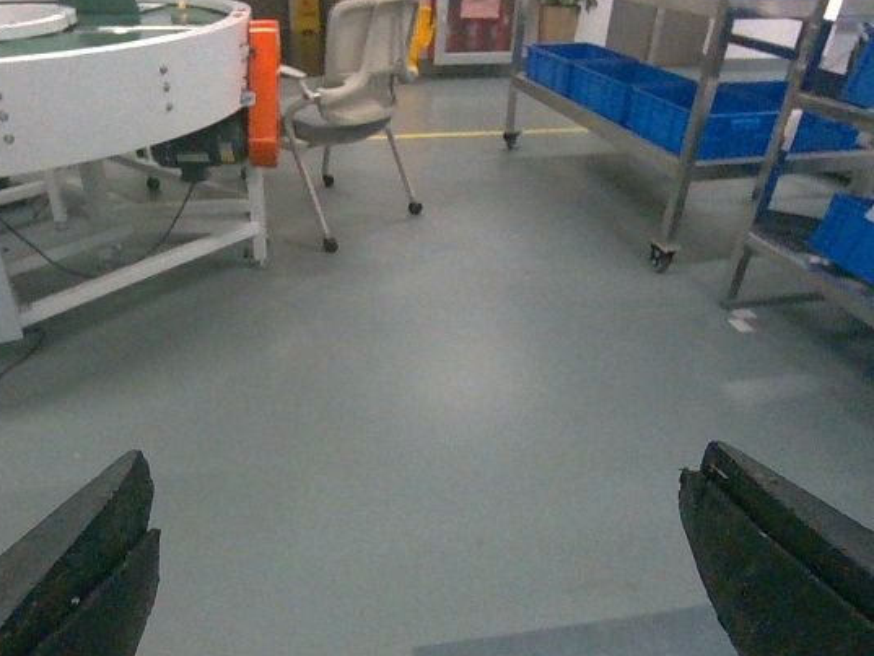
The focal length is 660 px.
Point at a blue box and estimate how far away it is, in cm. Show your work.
Position in the image: (843, 236)
Edges: (841, 194), (841, 267)
Size in pixels = 267 - 194 = 73 px
Physical size: about 20.2 cm
Distance = focal length * physical size / size in pixels = 660 * 20.2 / 73 = 182.6 cm
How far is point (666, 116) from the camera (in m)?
2.274
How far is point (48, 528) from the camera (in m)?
0.081
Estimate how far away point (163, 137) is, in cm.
162.3
